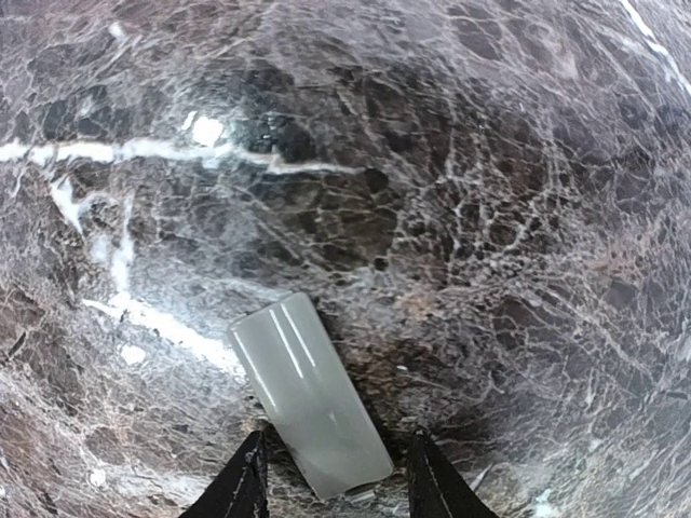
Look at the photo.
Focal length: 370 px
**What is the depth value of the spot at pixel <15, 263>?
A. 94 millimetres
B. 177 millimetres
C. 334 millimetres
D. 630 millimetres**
A.

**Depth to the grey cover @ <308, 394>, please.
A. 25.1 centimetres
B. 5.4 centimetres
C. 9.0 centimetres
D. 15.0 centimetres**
C.

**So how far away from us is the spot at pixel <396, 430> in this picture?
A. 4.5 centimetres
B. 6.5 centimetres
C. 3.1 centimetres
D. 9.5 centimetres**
D.

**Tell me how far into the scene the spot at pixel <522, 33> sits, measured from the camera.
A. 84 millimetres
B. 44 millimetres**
A.

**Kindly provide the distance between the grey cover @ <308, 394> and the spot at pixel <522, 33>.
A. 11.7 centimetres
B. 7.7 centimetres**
A.

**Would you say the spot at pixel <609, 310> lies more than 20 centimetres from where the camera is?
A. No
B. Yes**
A.

